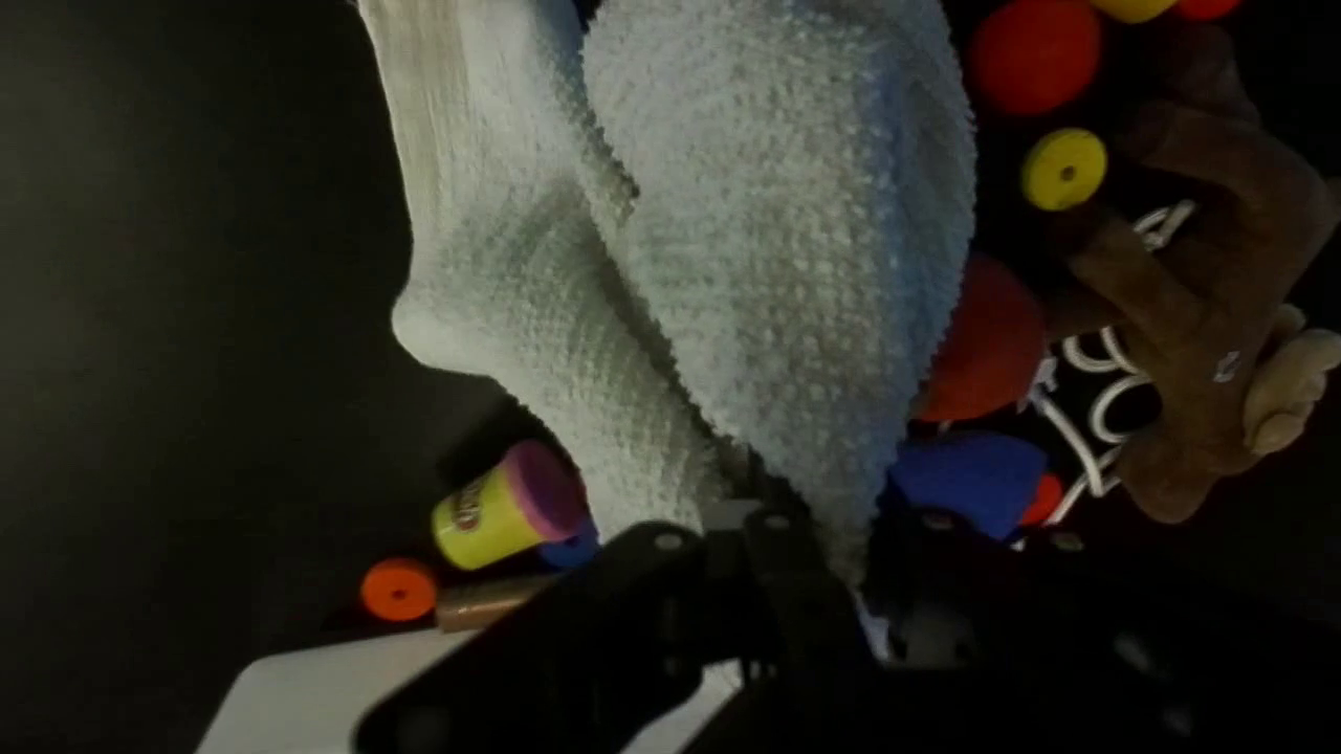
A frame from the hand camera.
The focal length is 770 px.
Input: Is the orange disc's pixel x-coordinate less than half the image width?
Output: Yes.
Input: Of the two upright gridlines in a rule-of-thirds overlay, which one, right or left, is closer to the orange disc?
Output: Left.
